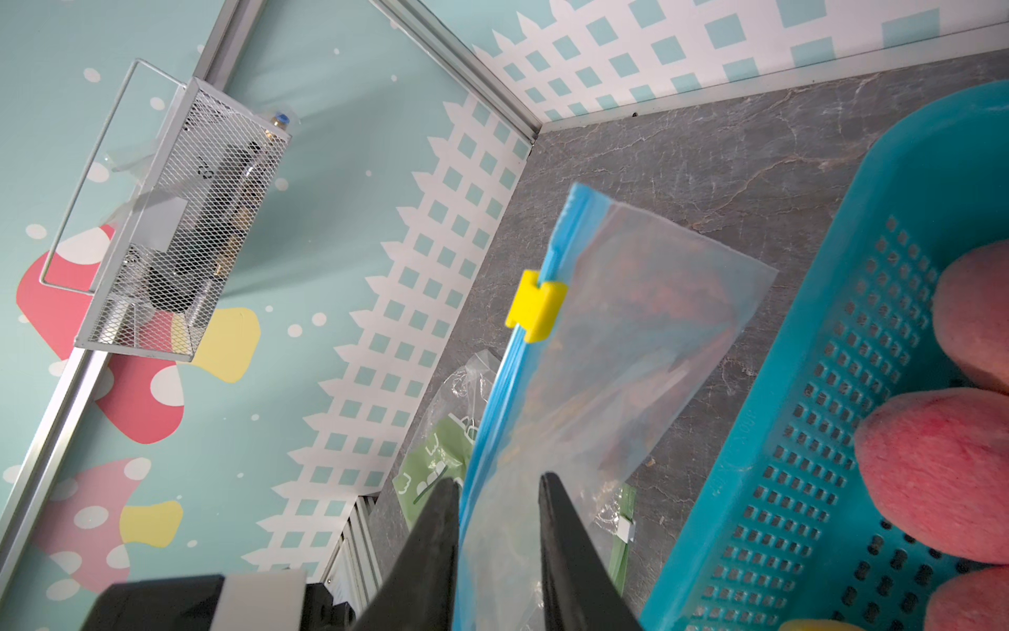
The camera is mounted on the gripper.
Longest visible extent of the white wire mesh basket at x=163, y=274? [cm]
24.8 centimetres.
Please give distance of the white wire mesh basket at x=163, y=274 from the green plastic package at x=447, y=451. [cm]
37.7 centimetres.
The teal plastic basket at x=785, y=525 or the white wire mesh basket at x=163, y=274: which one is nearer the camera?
The teal plastic basket.
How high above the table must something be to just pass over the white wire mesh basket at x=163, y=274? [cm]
39.5 centimetres.
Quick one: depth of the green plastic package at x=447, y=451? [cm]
51.0 centimetres.
